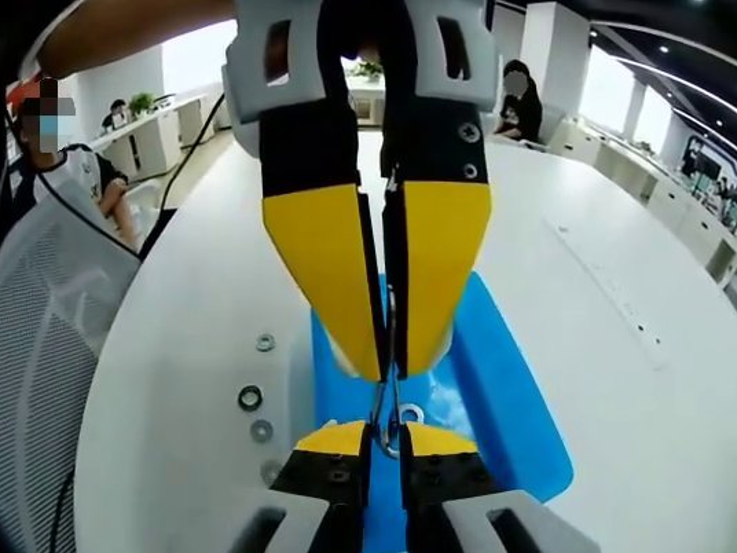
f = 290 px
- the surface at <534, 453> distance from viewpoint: 0.121 meters.
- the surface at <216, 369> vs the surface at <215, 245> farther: The surface at <215, 245>.
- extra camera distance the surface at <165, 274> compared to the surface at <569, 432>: 0.117 meters.
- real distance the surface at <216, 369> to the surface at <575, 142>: 3.613 meters.
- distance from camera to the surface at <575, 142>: 2.381 meters.
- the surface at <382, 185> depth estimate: 0.435 meters.
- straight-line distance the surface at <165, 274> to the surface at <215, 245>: 0.070 meters.
